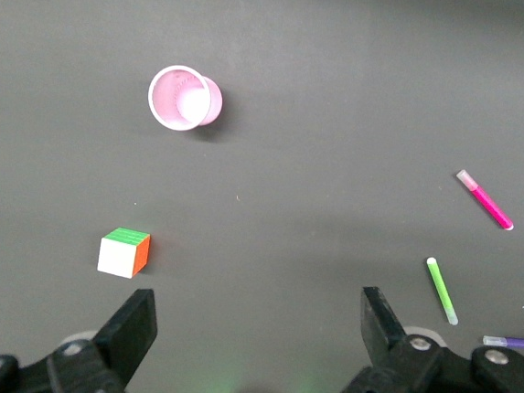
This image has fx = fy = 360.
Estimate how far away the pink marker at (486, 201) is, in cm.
62.5
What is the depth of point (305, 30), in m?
0.568
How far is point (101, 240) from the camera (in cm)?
65.6
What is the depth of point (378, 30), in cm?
56.1
